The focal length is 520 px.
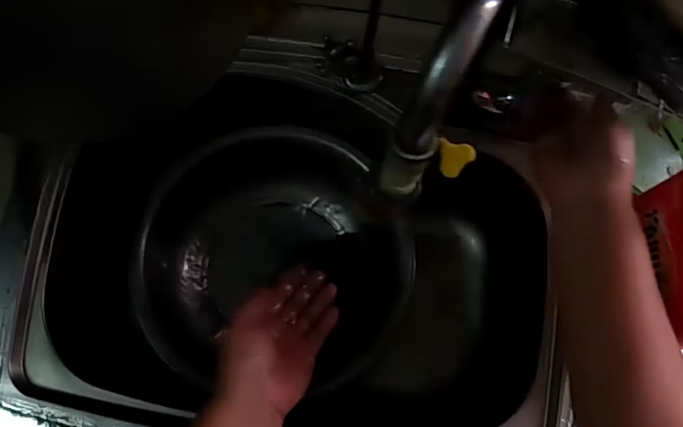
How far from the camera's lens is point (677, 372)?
0.25 metres

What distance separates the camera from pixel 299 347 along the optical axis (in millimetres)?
421

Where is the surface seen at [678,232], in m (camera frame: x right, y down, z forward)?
(0.258, 0.006, 0.337)

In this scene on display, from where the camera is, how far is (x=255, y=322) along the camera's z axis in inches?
15.67

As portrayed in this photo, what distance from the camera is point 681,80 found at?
12.47 inches

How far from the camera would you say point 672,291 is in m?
0.33

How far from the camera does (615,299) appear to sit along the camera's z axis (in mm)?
284

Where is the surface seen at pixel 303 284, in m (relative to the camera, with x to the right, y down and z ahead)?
(-0.033, 0.062, 0.453)

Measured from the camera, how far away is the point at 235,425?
0.34 meters

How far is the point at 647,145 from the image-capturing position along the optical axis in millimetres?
506

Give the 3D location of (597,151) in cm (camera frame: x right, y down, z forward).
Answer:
(17.2, -4.7, 32.0)

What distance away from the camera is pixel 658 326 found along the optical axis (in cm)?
27.2
